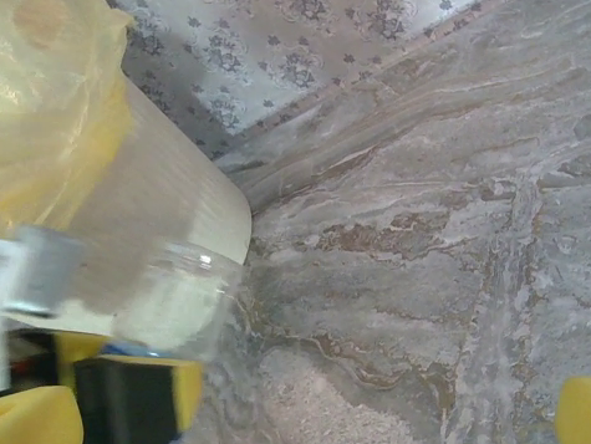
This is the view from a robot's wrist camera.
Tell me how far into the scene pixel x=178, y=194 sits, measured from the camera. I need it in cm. 42.3 centimeters.
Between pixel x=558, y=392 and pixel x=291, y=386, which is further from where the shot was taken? Pixel x=291, y=386.
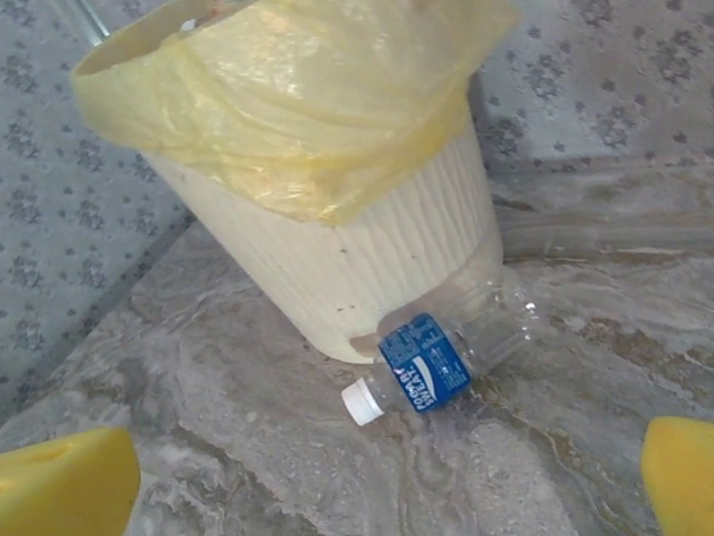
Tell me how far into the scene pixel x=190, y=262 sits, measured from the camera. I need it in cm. 73.8 centimeters.
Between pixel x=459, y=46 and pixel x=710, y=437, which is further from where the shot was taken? Pixel x=459, y=46.
